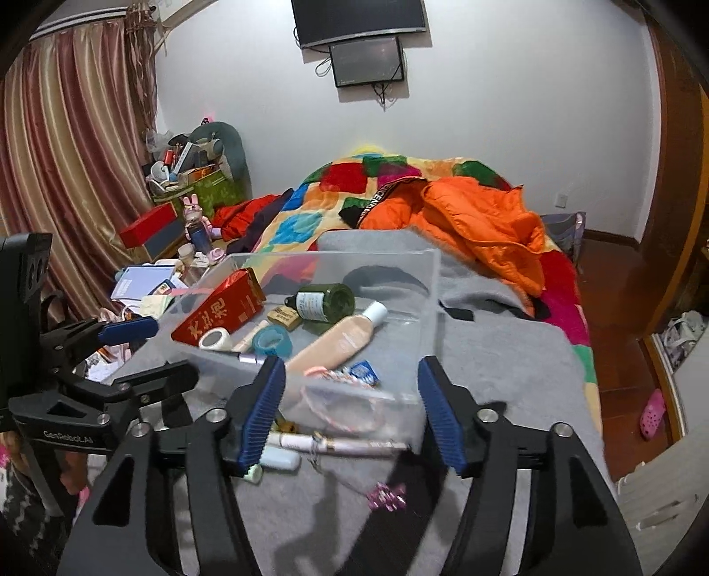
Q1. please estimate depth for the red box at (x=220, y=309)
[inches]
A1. 11.6 in.

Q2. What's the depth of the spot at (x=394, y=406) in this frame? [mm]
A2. Estimated at 137 mm.

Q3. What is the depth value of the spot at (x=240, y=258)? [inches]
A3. Looks like 12.9 in.

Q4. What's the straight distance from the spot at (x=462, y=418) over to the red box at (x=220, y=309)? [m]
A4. approx 0.290 m

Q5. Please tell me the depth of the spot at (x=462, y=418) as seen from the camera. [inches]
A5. Around 2.8 in.

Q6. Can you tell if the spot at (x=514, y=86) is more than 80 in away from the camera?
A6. no

